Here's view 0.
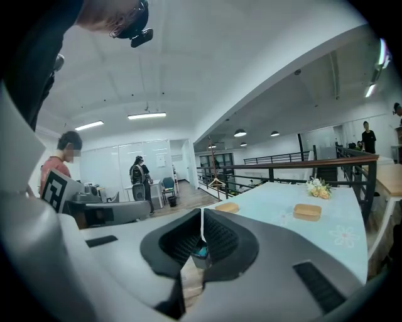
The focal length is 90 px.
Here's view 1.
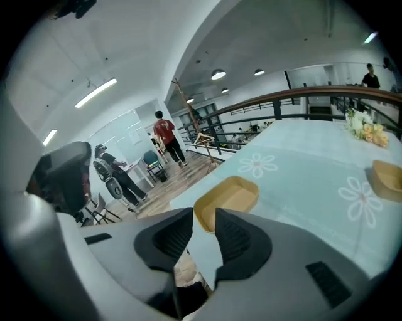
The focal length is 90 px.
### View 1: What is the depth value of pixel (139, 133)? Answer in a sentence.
I'd say 2.77 meters.

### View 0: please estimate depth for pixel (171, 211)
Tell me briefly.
2.21 meters or so.

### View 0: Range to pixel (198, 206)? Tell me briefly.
2.40 meters or so.

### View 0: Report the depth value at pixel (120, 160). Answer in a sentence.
Pixel (120, 160) sits about 3.15 meters away.

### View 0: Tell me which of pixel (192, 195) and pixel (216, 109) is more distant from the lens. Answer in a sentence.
I think pixel (192, 195).

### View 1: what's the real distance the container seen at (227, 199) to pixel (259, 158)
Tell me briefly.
0.27 meters

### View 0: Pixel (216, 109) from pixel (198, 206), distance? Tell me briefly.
About 2.50 meters apart.

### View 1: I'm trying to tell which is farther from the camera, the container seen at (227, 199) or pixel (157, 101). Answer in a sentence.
Pixel (157, 101) is further.

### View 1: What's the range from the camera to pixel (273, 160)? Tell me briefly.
About 0.37 meters.

